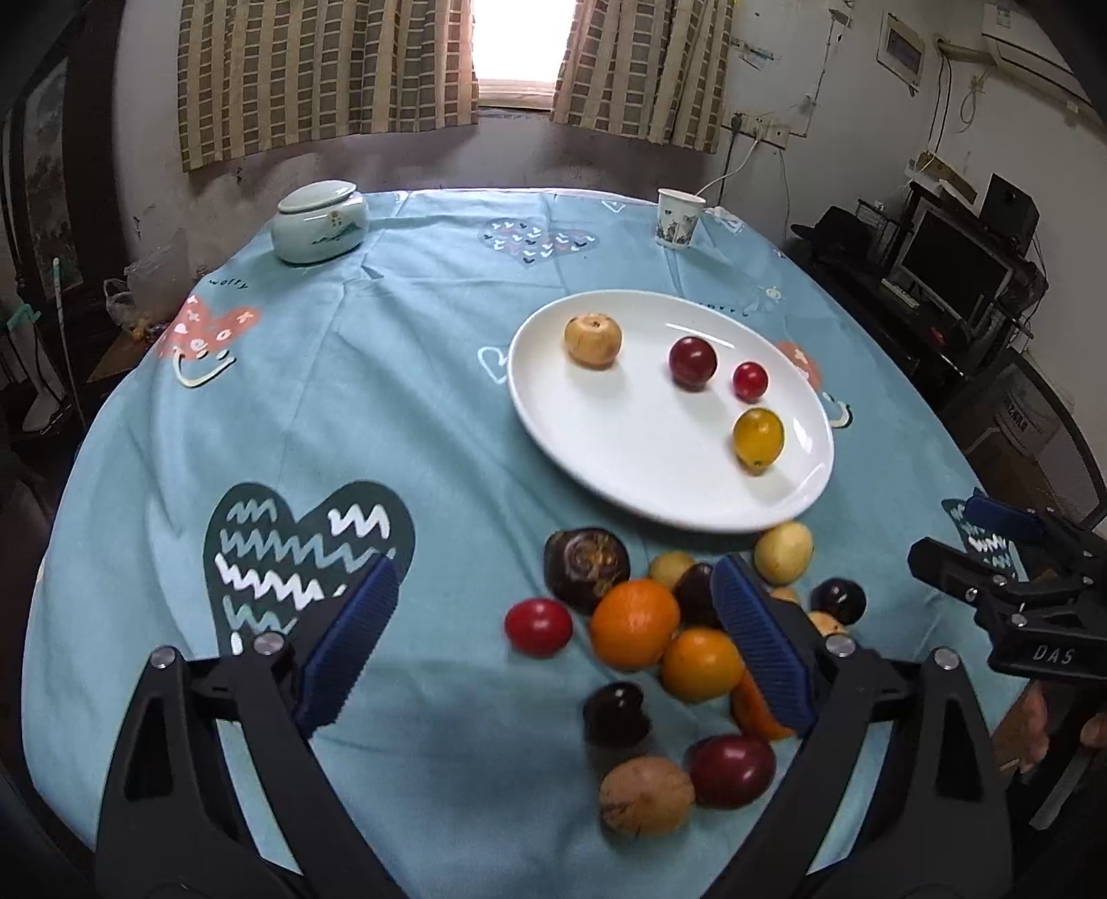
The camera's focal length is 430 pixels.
Q1. Toward the paper cup at (x=678, y=210), how far does the tan speckled fruit at (x=593, y=338) need to go in each camera direction: left/right, up/down, forward/back?
1. left 0.149 m, then up 0.251 m, then forward 0.212 m
2. right 0.149 m, then up 0.251 m, then forward 0.212 m
3. right 0.149 m, then down 0.251 m, then forward 0.212 m
4. left 0.149 m, then down 0.251 m, then forward 0.212 m
A1. 2

Q2. Is the tan speckled fruit at (x=593, y=338) too wide to fit in a gripper that opens to 0.02 m?
1. No
2. Yes
A2. 2

